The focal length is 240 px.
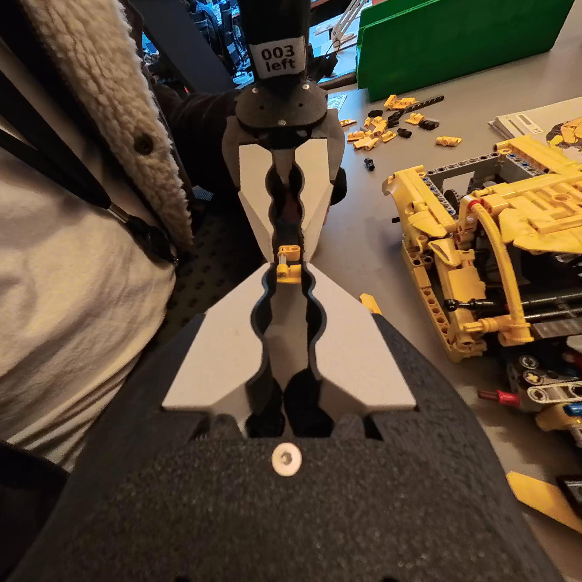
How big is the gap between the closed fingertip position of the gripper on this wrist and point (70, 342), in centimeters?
15.0

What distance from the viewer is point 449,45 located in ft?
1.231

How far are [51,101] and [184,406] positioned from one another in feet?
0.750

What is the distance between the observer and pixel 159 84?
311mm

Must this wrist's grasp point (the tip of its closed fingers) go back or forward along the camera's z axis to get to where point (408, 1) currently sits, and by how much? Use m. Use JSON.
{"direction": "forward", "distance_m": 0.320}

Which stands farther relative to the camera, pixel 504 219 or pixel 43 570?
pixel 504 219

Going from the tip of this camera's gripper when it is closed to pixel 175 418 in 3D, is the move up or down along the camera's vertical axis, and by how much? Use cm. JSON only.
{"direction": "down", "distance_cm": 4.7}

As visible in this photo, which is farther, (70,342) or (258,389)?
(70,342)

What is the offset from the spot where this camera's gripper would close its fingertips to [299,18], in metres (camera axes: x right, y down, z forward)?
(0.006, -0.156, 0.001)

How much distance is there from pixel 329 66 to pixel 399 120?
0.400 m

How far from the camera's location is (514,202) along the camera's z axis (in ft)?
0.435

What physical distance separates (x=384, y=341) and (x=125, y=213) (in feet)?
0.736

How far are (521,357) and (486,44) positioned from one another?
1.672 feet

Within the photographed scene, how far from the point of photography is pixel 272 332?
0.208 meters

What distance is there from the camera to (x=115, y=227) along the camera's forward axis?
0.648ft

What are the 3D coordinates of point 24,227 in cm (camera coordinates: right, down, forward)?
(-15.9, -3.8, 14.5)

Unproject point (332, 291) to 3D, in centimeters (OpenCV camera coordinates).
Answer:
(1.8, 0.0, 10.7)

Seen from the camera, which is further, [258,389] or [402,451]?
[258,389]

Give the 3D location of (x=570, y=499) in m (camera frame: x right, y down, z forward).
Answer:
(0.116, 0.086, 0.101)

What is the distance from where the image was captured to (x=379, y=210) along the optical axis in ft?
0.869

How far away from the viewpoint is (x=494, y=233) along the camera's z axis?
0.126m

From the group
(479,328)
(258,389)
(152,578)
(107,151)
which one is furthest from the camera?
(107,151)

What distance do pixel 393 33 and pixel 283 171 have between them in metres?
0.370

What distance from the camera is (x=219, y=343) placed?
8.2 centimetres

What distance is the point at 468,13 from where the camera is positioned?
1.132 ft

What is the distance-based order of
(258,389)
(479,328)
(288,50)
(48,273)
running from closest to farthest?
(258,389), (479,328), (48,273), (288,50)

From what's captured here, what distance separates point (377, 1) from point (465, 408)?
135.4 cm
